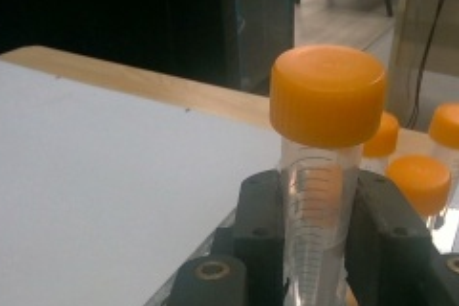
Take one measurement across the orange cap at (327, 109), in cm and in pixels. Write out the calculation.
True span ≈ 1.9 cm
Endpoints: (327, 44), (327, 148)
Span in pixels = 148 - 44 = 104 px
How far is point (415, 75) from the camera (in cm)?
145.4
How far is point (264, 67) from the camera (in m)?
1.901
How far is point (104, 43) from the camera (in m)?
1.477
